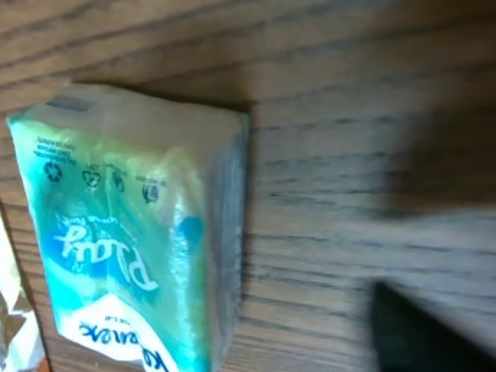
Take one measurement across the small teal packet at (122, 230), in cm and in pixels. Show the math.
Actual size ≈ 6.8 cm
Opposite edges: (115, 359), (130, 93)
Apparent size = √((130 - 115)² + (359 - 93)²) = 266 px
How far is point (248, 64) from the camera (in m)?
0.10
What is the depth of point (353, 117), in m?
0.10
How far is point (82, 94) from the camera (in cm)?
11.6
